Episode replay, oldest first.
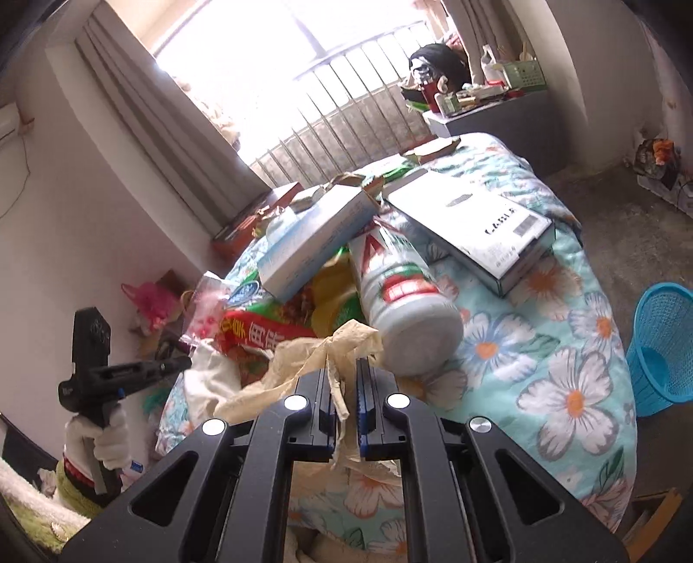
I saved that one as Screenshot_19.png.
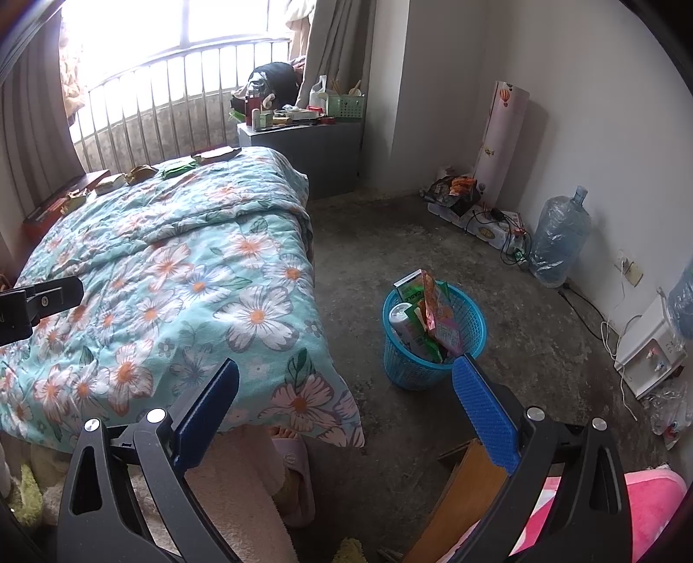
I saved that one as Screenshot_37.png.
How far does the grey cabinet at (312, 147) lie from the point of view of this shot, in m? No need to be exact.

~1.14 m.

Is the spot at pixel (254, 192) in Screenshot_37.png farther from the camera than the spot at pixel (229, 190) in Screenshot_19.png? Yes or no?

No.

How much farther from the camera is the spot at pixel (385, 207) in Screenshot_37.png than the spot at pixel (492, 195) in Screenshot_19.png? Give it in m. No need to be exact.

1.12 m.

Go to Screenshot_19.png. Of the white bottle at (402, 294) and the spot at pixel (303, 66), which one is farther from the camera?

The spot at pixel (303, 66).

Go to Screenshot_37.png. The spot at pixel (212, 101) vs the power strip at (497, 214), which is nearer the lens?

The power strip at (497, 214).

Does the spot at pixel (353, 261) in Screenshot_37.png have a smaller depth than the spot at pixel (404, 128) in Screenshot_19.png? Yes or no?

Yes.

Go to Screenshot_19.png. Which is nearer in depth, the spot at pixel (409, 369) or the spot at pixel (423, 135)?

The spot at pixel (409, 369).

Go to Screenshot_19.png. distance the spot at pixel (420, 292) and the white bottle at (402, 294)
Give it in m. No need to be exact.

~0.01 m.

